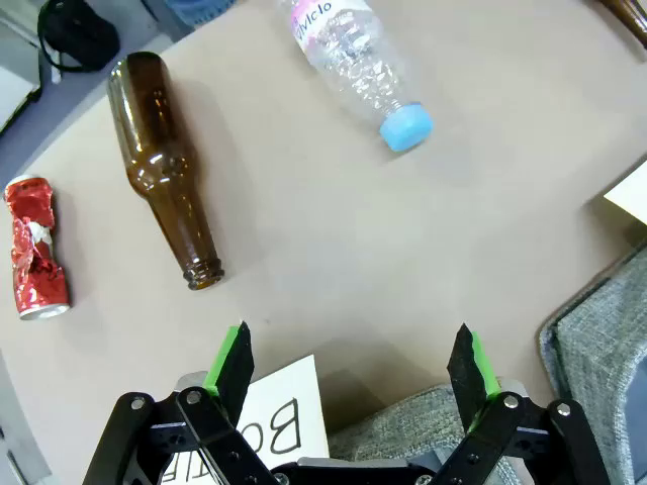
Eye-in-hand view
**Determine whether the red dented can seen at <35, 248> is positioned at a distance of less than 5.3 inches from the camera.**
no

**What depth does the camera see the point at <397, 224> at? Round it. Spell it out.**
ten inches

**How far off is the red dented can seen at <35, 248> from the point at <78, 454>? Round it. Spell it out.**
eight inches

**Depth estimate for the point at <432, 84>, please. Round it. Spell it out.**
ten inches

